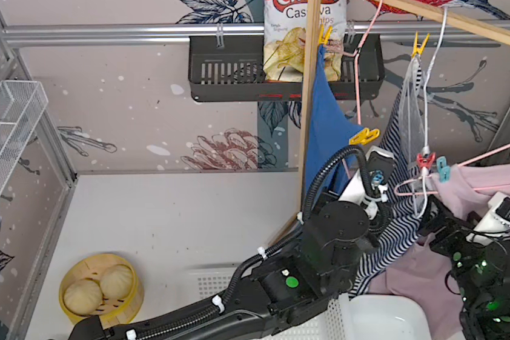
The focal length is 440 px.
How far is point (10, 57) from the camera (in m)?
0.97
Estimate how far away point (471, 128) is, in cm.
122.7
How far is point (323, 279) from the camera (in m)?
0.51
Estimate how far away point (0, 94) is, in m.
0.91
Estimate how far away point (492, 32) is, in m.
0.58
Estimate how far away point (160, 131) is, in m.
1.18
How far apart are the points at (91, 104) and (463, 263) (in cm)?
93.3
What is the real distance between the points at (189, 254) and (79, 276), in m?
0.25
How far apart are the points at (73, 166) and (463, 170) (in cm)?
103.1
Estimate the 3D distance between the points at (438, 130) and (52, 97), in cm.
101.5
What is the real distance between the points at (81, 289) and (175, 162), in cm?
46.9
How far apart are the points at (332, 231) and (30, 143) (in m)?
0.93
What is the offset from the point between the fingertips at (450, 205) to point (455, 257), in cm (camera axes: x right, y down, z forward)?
-3.1, 8.7, -9.0
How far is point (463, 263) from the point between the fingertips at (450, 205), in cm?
14.2
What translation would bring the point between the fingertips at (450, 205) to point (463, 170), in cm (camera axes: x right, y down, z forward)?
-4.3, -5.2, -14.4
